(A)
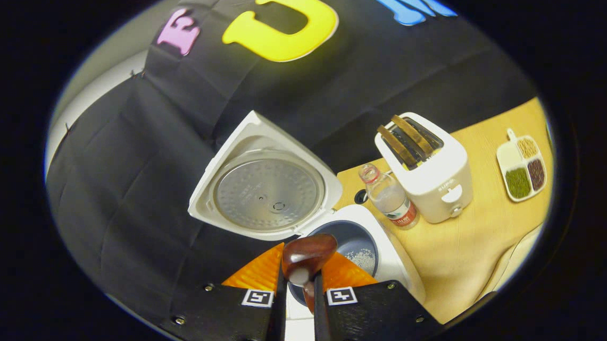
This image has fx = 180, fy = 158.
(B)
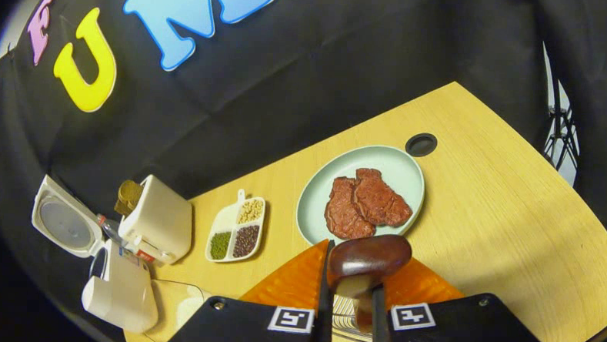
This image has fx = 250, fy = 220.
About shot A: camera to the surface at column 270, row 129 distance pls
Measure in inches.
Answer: 8.0
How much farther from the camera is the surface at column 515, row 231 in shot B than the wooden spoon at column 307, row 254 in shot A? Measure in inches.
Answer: 4.0
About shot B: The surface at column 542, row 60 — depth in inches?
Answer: 12.0
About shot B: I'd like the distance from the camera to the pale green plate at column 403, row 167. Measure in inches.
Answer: 13.5
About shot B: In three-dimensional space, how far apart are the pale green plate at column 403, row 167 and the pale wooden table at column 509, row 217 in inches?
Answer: 7.0
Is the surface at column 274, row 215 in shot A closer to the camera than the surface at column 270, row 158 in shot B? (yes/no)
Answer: Yes.
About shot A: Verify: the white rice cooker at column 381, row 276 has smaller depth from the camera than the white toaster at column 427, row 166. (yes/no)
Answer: Yes.
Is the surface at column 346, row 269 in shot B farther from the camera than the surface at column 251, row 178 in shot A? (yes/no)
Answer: No.
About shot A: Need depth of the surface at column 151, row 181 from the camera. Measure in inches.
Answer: 19.3
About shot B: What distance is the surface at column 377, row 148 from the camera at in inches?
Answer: 15.3
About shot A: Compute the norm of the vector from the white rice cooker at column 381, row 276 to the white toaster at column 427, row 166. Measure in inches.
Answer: 7.7
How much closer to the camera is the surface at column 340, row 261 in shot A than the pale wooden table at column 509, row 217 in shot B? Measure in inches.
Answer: 3.8
